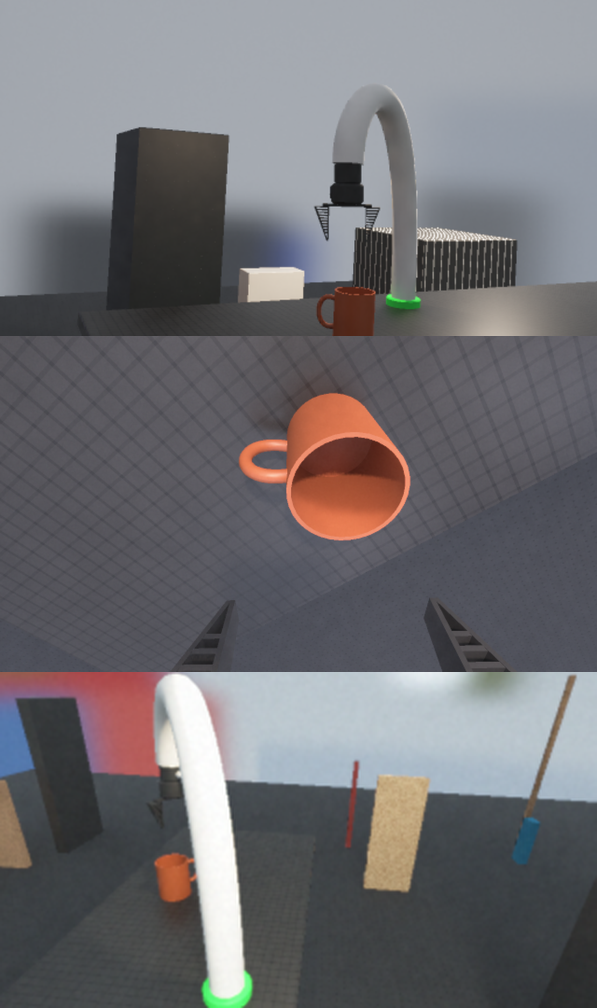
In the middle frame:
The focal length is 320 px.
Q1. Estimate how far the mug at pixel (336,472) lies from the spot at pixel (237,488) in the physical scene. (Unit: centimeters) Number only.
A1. 10.1

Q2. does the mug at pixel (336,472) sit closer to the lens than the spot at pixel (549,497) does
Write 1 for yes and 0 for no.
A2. 1

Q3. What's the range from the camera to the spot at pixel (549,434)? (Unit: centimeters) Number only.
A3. 30.1

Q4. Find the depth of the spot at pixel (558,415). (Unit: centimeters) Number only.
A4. 29.1

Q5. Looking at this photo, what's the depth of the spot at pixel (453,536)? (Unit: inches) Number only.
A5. 56.8

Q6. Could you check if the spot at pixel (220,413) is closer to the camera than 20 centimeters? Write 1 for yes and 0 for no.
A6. 0

